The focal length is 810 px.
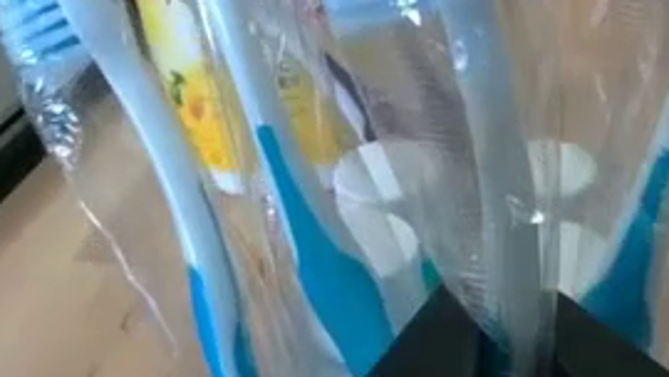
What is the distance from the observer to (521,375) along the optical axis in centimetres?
8.8

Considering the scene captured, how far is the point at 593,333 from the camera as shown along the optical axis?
0.088 metres

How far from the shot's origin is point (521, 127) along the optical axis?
9.0cm

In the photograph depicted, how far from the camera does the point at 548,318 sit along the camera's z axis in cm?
9.1

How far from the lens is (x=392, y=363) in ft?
0.266

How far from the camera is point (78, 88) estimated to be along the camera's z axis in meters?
0.127
